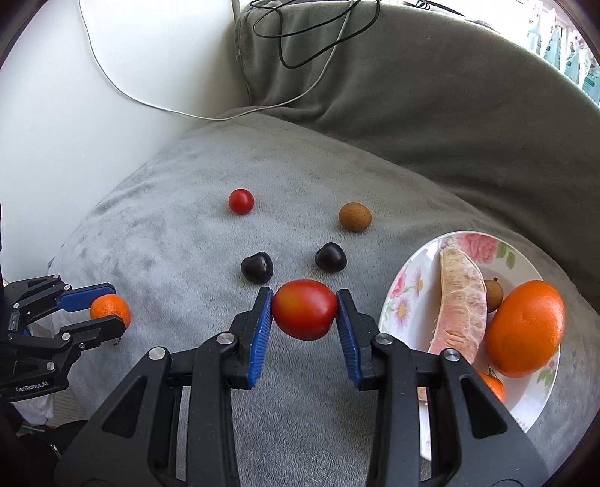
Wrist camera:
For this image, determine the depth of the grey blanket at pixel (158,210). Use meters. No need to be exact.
0.23m from the camera.
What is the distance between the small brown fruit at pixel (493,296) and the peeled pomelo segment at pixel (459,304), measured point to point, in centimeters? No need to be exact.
About 3cm.
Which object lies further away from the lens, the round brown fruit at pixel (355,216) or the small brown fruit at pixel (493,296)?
The round brown fruit lies farther out.
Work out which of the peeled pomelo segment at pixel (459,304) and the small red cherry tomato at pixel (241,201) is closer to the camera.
It looks like the peeled pomelo segment is nearer.
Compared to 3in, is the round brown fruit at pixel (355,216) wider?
No
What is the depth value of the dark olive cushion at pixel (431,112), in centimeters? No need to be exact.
Close to 20cm.
